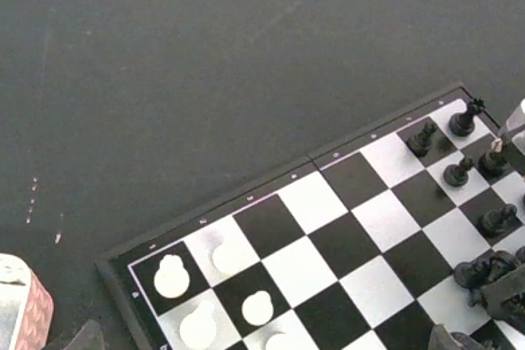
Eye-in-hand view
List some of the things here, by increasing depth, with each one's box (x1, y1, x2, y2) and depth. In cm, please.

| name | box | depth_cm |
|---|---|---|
| white chess piece | [154, 255, 189, 299] | 26.9 |
| white chess piece | [242, 291, 274, 326] | 27.2 |
| white chess piece | [211, 241, 243, 275] | 28.6 |
| black chess piece | [478, 204, 517, 237] | 31.8 |
| black chess piece | [443, 157, 474, 188] | 33.1 |
| black chess piece | [407, 121, 438, 157] | 34.1 |

